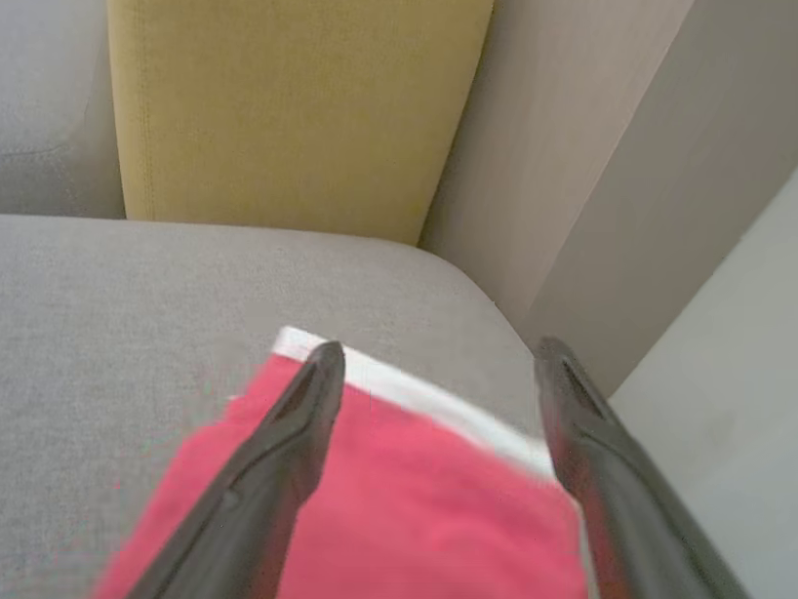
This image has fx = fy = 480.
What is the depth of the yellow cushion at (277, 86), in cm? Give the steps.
Actual span ≈ 30.4 cm
Edges: (113, 86), (470, 86)
Span in the image = 470 − 113 = 357 px
Distance = focal length × actual span ÷ span in the image = 480 × 30.4 ÷ 357 = 40.9 cm
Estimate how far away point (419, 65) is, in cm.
41.5
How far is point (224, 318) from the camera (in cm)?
28.4
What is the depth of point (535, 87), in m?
0.405
